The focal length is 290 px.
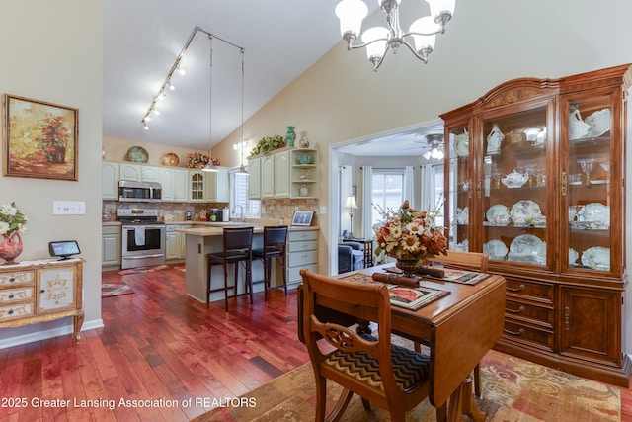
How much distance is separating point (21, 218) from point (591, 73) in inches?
166

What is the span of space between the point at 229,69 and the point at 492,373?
479 centimetres

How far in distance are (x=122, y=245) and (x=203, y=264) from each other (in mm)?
2953

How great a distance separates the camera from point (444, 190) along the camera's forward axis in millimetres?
2879

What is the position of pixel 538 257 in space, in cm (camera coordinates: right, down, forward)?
(174, 36, 229)

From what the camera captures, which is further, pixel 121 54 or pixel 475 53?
pixel 121 54

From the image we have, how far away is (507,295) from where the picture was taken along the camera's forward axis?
7.63 ft

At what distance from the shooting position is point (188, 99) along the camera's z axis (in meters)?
5.05

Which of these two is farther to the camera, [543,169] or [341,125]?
[341,125]

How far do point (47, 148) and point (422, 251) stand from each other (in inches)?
121

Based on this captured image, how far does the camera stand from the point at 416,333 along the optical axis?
1107mm

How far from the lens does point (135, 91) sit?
463 cm

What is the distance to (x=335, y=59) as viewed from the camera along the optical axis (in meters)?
4.18

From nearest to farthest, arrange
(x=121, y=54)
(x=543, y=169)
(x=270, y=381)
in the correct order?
(x=270, y=381) → (x=543, y=169) → (x=121, y=54)

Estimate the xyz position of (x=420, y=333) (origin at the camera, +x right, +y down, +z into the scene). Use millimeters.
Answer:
(390, 458, 1097)

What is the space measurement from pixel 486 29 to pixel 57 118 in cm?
392

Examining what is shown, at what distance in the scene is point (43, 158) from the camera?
2.46 metres

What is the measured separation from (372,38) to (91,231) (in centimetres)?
295

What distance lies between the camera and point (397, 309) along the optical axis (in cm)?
115

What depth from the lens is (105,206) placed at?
580 centimetres

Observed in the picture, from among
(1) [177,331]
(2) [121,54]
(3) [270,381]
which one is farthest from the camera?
(2) [121,54]

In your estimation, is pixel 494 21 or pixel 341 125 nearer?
pixel 494 21

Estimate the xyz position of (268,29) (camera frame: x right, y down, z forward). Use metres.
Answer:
(-0.61, -2.33, 3.75)
